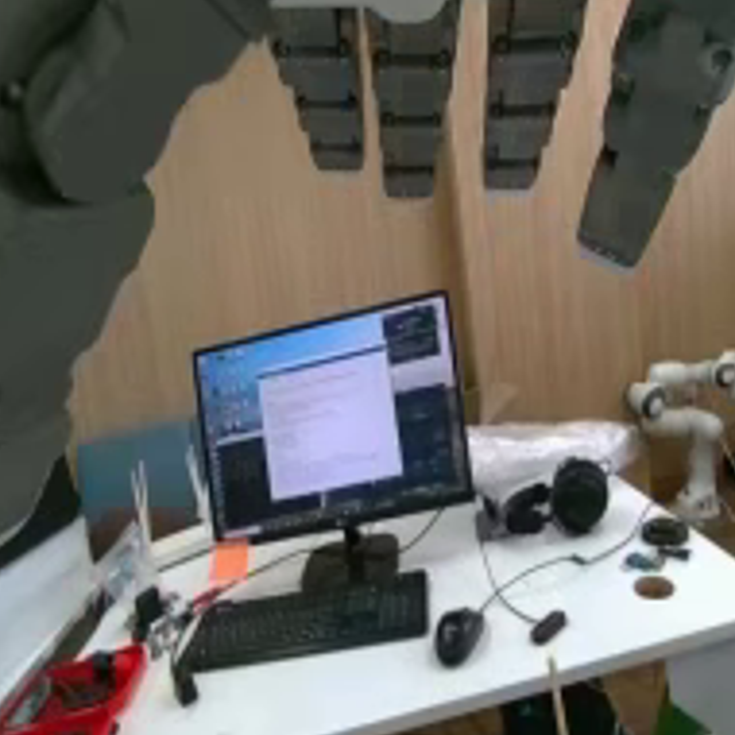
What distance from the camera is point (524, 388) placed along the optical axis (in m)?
2.602

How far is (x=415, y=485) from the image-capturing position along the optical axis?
1.049 m

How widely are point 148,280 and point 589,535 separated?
2332 mm

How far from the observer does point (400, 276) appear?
2.742 m

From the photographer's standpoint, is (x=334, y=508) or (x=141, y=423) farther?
(x=141, y=423)

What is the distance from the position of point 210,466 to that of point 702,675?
2.954ft

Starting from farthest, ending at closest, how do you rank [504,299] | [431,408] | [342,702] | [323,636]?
[504,299]
[431,408]
[323,636]
[342,702]

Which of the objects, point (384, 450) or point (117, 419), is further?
point (117, 419)

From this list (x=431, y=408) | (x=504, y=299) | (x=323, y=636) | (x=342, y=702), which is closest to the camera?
(x=342, y=702)

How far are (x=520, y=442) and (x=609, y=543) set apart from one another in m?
0.246

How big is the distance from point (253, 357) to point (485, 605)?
1.897ft

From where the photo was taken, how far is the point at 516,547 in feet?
3.271

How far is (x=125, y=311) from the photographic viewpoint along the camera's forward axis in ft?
8.755

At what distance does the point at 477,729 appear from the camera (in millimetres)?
1666

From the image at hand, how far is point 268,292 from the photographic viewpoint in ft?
8.879

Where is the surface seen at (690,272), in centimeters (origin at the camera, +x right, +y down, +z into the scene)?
(168.3, -37.2, 272.0)

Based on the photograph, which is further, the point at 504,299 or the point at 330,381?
the point at 504,299

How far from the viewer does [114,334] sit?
105.31 inches

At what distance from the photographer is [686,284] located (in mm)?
2726

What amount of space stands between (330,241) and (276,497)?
5.767 ft

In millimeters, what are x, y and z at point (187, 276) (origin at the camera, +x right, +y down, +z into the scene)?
(-899, -341, 2672)

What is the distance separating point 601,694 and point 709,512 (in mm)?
1911

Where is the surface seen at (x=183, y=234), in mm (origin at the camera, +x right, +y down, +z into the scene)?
(-911, -498, 2653)
